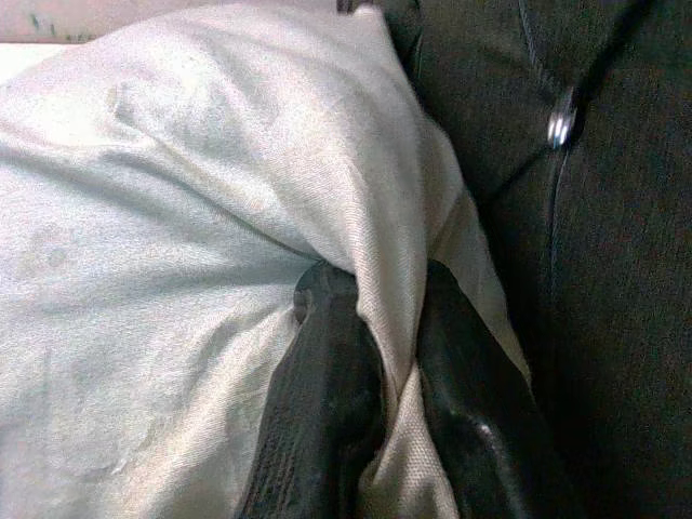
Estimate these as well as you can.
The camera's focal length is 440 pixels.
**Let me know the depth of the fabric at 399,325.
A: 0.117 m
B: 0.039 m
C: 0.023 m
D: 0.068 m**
D: 0.068 m

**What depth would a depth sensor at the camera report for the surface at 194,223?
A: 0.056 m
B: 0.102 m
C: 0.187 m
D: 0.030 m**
B: 0.102 m

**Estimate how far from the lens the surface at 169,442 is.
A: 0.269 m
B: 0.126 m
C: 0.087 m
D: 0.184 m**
C: 0.087 m

